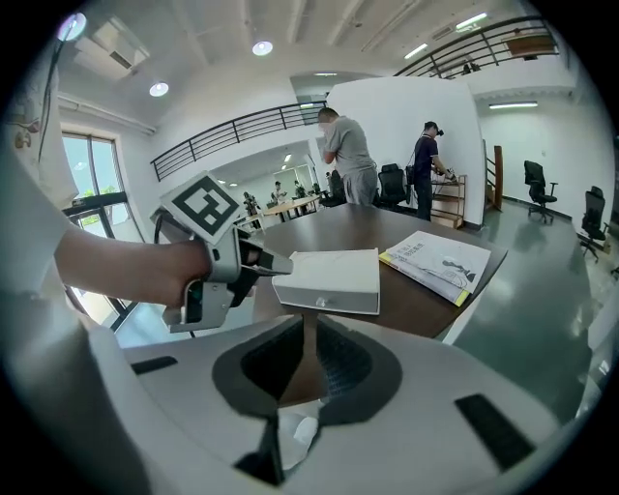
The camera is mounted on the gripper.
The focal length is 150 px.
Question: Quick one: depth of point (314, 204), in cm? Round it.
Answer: 423 centimetres

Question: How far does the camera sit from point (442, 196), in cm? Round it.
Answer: 180 centimetres

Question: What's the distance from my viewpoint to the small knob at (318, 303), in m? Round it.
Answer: 0.31 metres

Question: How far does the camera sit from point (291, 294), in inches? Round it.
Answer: 13 inches

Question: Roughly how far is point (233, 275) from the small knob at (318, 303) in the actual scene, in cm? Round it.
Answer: 23 centimetres

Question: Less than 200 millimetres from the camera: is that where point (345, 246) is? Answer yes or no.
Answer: no

